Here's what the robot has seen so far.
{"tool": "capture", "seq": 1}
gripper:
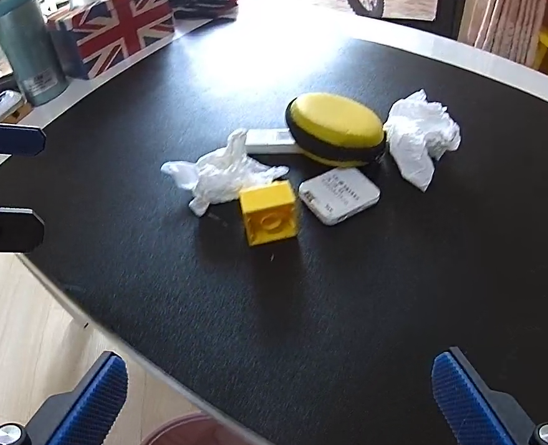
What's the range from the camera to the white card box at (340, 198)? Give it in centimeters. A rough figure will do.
25 cm.
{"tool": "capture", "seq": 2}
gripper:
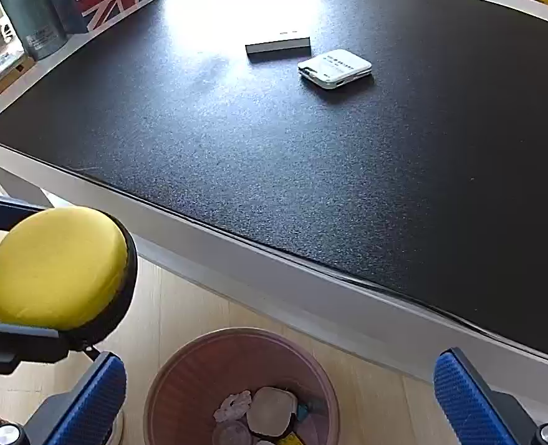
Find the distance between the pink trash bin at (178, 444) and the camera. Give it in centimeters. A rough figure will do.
39 cm.
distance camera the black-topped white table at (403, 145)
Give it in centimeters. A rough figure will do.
22 cm.
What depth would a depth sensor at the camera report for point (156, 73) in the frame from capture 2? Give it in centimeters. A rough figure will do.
32 cm.
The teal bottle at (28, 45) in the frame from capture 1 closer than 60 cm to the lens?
Yes.
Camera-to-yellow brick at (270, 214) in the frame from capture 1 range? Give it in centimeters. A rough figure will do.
23 cm.
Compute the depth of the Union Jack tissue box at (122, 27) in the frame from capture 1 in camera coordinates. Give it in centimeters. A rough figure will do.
44 cm.
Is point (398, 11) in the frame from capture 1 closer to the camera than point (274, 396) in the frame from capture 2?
No.
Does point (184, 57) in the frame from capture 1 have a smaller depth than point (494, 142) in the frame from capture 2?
No.
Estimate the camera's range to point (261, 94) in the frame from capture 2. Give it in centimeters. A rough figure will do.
27 cm.
